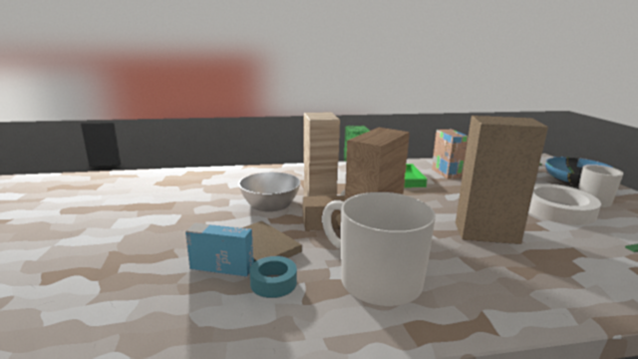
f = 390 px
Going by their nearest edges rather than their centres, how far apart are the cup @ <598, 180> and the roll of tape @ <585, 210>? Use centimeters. 1.2 centimetres
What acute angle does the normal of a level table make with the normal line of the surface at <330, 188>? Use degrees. 90°
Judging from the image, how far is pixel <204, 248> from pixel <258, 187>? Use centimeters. 22.5 centimetres
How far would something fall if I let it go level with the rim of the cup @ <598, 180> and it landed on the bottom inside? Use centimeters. 5.2 centimetres
